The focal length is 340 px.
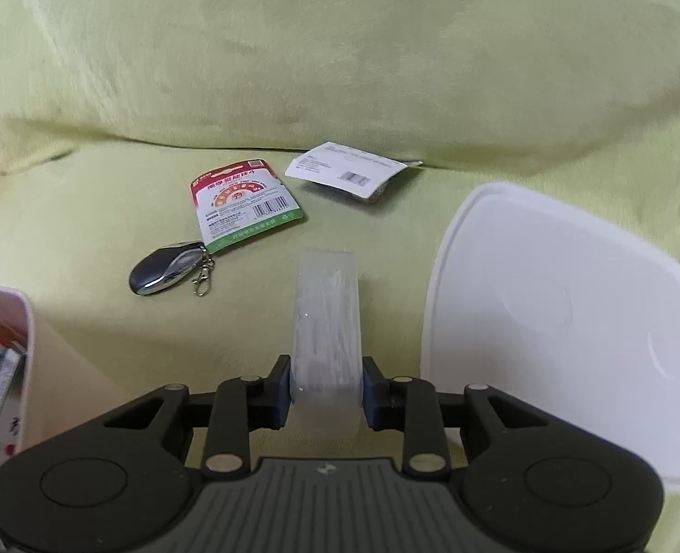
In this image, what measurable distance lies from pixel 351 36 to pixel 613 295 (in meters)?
0.278

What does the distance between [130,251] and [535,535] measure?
32.4 centimetres

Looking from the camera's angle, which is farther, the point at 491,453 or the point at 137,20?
the point at 137,20

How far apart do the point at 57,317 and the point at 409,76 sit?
1.164ft

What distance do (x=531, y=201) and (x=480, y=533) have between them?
28.9cm

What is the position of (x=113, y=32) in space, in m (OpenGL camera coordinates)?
(-0.240, 0.265, -0.243)

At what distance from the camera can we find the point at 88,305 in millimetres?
234

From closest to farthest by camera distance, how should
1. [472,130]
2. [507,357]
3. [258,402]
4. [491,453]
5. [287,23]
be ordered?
[491,453] < [258,402] < [507,357] < [287,23] < [472,130]

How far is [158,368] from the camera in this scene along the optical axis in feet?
0.648

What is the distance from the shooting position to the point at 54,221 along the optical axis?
0.335 metres

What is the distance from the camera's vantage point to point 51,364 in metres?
0.090

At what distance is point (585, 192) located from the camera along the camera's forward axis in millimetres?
261

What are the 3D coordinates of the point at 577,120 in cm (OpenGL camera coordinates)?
(19.5, 12.7, -21.3)

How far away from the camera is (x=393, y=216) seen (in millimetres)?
266

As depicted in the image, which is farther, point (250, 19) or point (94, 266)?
point (94, 266)

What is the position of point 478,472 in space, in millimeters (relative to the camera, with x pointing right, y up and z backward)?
(24, -33, -49)

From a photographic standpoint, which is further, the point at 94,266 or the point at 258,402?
the point at 94,266

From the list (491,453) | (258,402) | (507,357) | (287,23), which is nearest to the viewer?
(491,453)

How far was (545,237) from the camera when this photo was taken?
24.0 cm

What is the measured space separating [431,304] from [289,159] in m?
0.201

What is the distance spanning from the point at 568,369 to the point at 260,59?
326mm

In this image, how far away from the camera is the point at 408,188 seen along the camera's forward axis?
11.23 inches

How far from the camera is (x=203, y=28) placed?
0.230 meters
